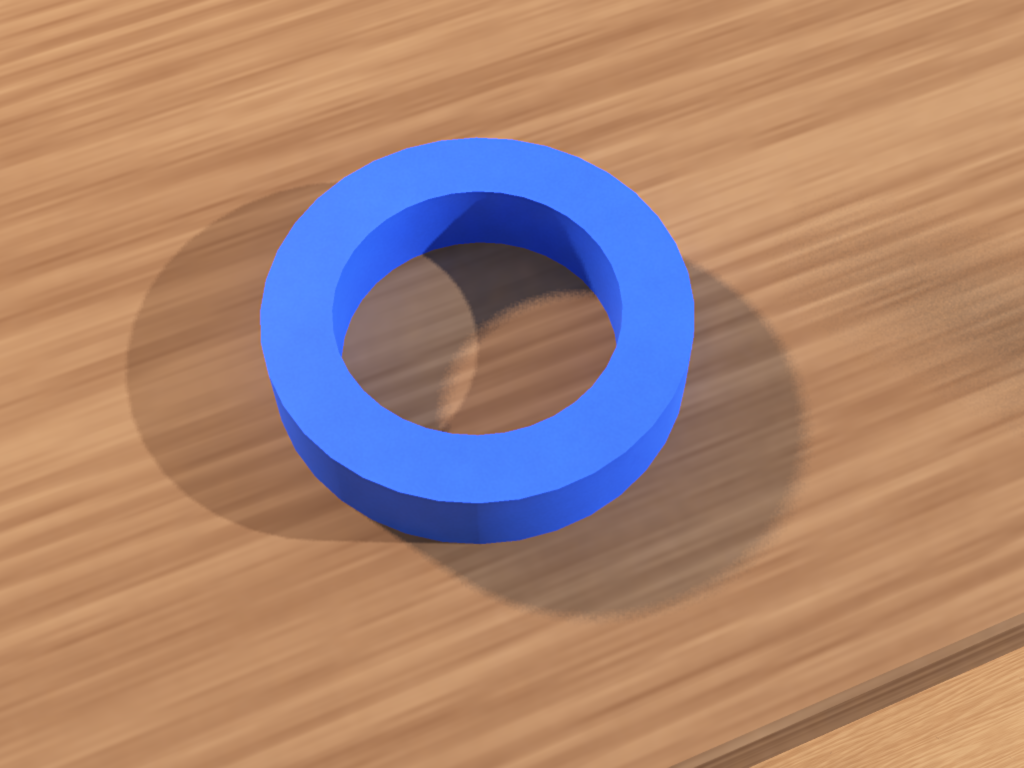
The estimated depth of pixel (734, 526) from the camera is 402 mm.
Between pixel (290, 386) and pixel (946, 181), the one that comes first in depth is pixel (290, 386).
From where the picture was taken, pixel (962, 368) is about 426 mm away.
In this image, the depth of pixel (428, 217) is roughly 433 mm.
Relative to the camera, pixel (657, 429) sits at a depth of 397 mm.
